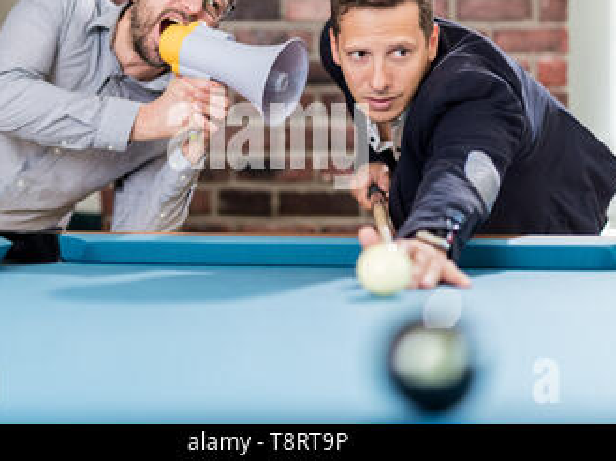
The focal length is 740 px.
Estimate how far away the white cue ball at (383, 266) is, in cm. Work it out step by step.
Endpoints: (355, 269), (412, 269)
Physical size ≈ 7.3 cm
Size in the image = 412 - 355 = 57 px
Distance from the camera = focal length · physical size / size in the image = 740 · 7.3 / 57 = 94.8 cm
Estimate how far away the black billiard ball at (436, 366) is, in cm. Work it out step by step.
Endpoints: (431, 326), (431, 412)
Physical size ≈ 7.8 cm
Size in the image = 412 - 326 = 86 px
Distance from the camera = focal length · physical size / size in the image = 740 · 7.8 / 86 = 67.1 cm
